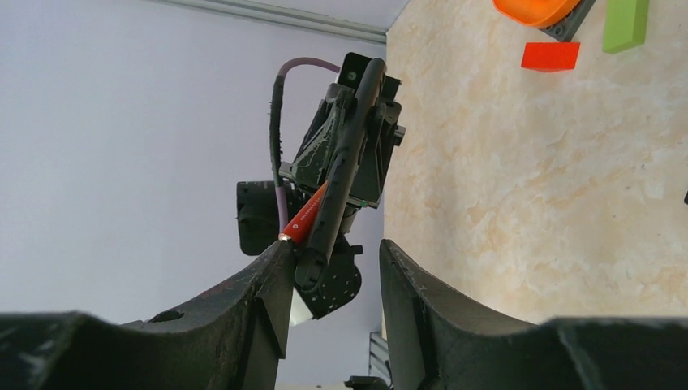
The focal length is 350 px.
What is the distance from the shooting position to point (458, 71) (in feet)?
1.766

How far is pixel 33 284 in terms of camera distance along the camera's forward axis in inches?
25.60

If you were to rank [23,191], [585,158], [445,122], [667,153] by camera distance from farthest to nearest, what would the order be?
1. [23,191]
2. [445,122]
3. [585,158]
4. [667,153]

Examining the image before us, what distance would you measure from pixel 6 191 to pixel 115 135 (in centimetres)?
21.4

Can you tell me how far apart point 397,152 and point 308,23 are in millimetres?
390

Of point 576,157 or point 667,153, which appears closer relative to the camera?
point 667,153

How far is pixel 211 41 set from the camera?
2.590ft

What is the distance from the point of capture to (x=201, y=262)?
728mm

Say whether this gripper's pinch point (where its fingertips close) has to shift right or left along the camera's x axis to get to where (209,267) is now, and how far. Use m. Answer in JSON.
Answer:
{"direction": "left", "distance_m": 0.277}

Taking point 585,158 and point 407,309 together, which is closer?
point 407,309

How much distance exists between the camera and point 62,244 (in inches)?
26.35

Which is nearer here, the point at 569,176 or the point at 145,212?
the point at 569,176

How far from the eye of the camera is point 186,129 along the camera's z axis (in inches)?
29.62

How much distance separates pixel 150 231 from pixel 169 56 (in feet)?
1.255

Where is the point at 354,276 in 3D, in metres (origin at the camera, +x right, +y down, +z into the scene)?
(0.011, 0.082, 0.363)

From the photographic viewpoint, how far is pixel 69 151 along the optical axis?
2.269ft

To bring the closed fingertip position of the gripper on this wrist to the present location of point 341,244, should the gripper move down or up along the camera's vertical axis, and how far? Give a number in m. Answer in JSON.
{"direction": "down", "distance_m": 0.028}

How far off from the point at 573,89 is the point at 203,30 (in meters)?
0.755

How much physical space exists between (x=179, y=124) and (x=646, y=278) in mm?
790

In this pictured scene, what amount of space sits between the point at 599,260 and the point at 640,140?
106 mm

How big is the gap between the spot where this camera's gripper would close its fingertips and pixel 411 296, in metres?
0.067

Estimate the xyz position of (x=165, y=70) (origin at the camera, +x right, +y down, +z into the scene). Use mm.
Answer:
(-388, -276, 756)

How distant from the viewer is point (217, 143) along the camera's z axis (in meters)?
0.766

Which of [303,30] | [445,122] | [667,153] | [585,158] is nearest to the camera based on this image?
[667,153]

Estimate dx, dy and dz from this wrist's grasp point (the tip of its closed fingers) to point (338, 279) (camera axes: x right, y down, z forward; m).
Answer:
(-0.002, 0.063, 0.208)

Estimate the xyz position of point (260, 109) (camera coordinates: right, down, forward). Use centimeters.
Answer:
(-19.0, -20.1, 80.0)

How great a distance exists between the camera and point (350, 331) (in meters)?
0.801
